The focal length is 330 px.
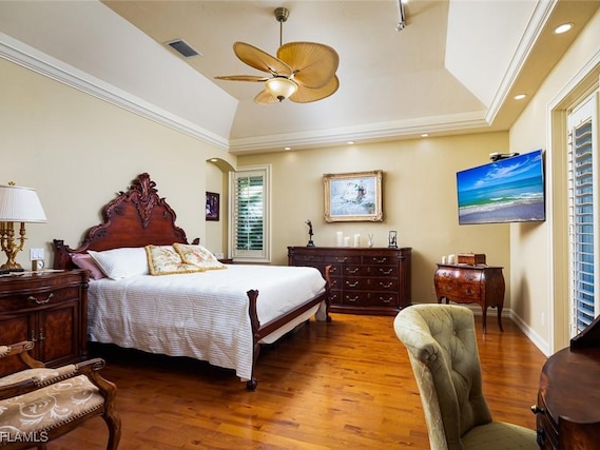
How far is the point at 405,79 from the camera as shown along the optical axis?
4.31 meters

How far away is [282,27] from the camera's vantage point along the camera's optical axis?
3.38 metres

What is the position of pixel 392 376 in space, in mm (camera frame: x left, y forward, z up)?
(-798, 2750, -1300)

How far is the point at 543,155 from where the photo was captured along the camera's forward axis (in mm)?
3095

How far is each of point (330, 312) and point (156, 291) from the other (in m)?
2.85

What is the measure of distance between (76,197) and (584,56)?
15.5ft

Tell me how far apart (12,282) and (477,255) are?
4710 millimetres

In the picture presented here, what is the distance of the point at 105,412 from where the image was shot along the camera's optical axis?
5.35 ft

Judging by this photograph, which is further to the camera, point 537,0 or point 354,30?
point 354,30

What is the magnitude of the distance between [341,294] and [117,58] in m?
4.16

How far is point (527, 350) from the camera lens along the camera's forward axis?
3247 mm

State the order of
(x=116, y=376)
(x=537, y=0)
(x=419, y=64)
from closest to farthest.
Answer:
(x=537, y=0) < (x=116, y=376) < (x=419, y=64)

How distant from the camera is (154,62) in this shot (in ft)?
12.7

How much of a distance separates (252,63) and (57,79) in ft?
7.14

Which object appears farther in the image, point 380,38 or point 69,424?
point 380,38

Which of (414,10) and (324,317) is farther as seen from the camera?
(324,317)

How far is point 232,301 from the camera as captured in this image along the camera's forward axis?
264 centimetres

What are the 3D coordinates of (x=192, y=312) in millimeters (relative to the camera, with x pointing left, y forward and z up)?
(893, 2757, -732)

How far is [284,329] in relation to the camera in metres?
3.22

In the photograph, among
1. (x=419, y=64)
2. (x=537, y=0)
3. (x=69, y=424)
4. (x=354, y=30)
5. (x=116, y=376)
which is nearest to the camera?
(x=69, y=424)

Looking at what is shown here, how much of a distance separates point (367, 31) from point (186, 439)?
3.93 metres

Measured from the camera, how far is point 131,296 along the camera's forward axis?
3036mm

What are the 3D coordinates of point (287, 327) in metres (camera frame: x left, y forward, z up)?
(0.12, 3.29, -1.03)
